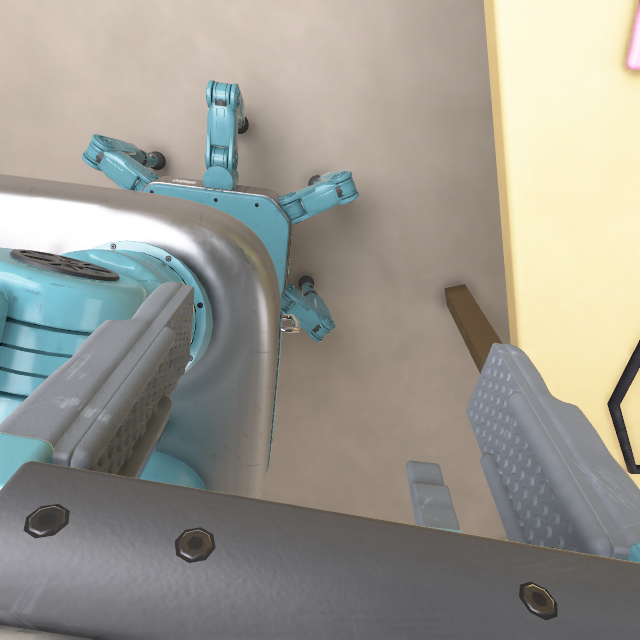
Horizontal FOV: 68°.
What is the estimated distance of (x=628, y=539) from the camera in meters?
0.084

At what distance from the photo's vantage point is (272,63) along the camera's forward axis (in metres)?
1.148

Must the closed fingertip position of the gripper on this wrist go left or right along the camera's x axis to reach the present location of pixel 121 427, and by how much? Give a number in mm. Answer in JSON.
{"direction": "left", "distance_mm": 48}

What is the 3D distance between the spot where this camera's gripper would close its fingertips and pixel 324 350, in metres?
1.355

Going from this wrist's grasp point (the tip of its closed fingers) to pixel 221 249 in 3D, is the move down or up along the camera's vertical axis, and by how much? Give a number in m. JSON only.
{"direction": "up", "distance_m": 0.082}

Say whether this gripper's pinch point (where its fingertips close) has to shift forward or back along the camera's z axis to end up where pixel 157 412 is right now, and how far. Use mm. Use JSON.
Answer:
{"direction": "back", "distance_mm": 29}

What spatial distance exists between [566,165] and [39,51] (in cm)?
125.3

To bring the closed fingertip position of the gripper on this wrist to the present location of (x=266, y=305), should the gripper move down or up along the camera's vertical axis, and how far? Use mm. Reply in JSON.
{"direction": "up", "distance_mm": 26}

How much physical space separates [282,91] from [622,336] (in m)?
0.952

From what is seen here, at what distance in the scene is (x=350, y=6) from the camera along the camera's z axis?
42.91 inches

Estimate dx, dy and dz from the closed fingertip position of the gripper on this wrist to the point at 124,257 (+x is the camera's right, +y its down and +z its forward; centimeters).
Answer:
(-17.0, -6.3, 24.1)

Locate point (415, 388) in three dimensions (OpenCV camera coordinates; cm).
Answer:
(31.7, 22.7, 155.7)

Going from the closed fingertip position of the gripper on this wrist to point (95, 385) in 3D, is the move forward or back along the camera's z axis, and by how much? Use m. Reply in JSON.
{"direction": "back", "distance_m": 0.060}

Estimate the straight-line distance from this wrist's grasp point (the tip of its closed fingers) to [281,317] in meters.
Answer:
0.411

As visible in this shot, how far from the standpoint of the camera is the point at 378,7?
108.9cm

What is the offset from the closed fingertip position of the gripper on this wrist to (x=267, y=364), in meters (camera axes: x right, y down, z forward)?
(-0.066, 0.041, 0.387)

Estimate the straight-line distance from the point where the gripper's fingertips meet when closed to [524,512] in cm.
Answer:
6.9

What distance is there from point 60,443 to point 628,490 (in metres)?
0.109

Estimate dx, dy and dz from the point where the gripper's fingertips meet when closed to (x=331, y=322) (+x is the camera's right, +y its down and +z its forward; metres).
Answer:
(0.024, -0.004, 1.059)

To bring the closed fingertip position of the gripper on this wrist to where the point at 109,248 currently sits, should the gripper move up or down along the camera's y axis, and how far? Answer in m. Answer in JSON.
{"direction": "up", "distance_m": 0.081}
